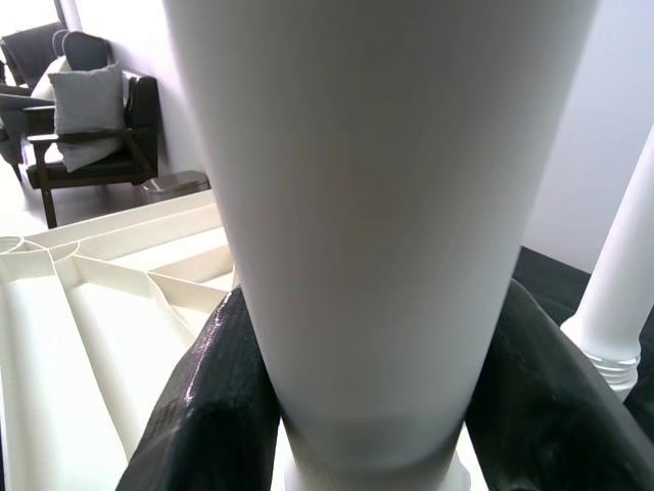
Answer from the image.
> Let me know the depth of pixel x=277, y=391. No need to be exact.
6 cm
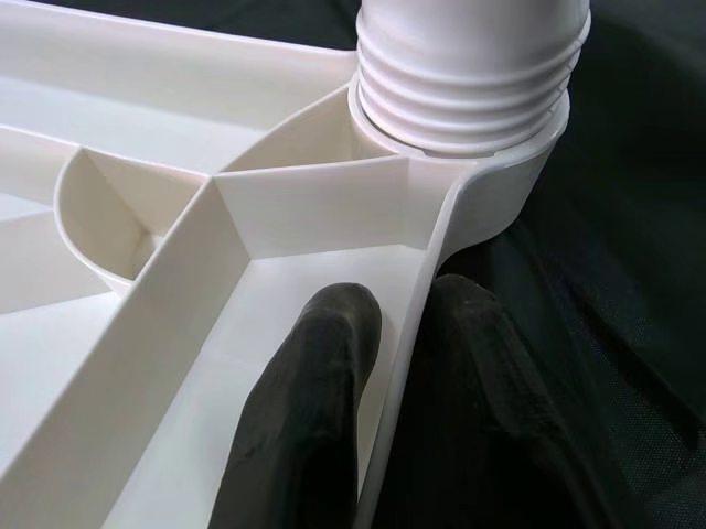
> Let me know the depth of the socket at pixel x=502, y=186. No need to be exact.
11 cm
